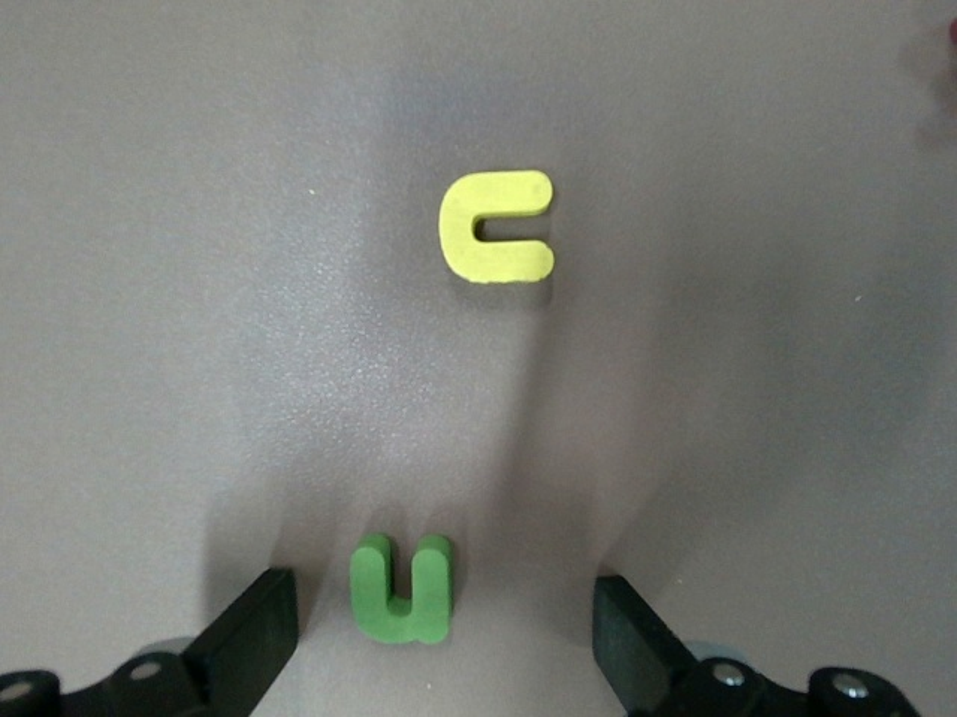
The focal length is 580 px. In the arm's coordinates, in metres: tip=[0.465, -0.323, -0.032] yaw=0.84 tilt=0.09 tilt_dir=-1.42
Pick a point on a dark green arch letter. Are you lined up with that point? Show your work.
Dark green arch letter: pixel (432, 595)
Going straight down, the gripper lands at: (446, 583)
Offset right in the image ~ -0.001 m
Offset up in the image ~ 0.013 m (measured parallel to the ground, though from here the point appears below the landing spot)
Image right, in the arm's axes = (cos(yaw), sin(yaw)) = (cos(0.84), sin(0.84)) = (0.667, 0.745)
Image up, in the arm's axes = (-sin(yaw), cos(yaw)) = (-0.745, 0.667)
Move = offset right * image right + offset up * image up = -0.001 * (0.667, 0.745) + 0.013 * (-0.745, 0.667) = (-0.010, 0.008) m
New position = tip + move = (0.465, -0.323) + (-0.010, 0.008) = (0.455, -0.315) m
Length of the move = sqrt((-0.010)**2 + 0.008**2) = 0.013 m
Lined up (within 0.02 m)? 0.013 < 0.02, so yes
